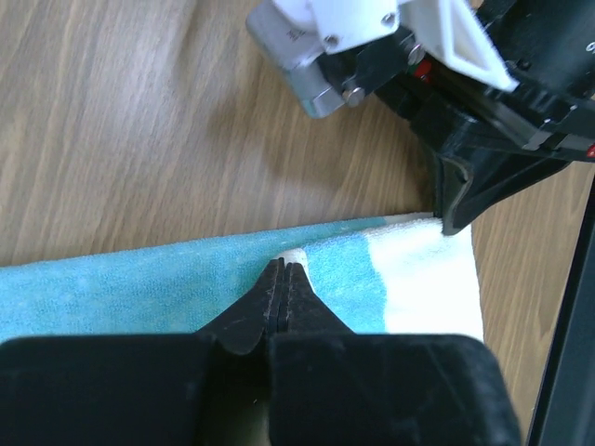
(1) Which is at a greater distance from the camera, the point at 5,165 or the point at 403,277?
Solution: The point at 403,277
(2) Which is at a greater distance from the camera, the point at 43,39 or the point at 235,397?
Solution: The point at 43,39
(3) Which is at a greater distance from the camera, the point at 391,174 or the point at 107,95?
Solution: The point at 391,174
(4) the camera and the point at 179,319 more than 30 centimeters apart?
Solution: Nope
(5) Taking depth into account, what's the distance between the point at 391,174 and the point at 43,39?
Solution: 18.7 centimeters
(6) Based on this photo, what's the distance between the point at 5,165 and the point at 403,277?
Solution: 20.0 centimeters
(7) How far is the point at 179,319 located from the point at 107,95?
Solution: 10.8 centimeters
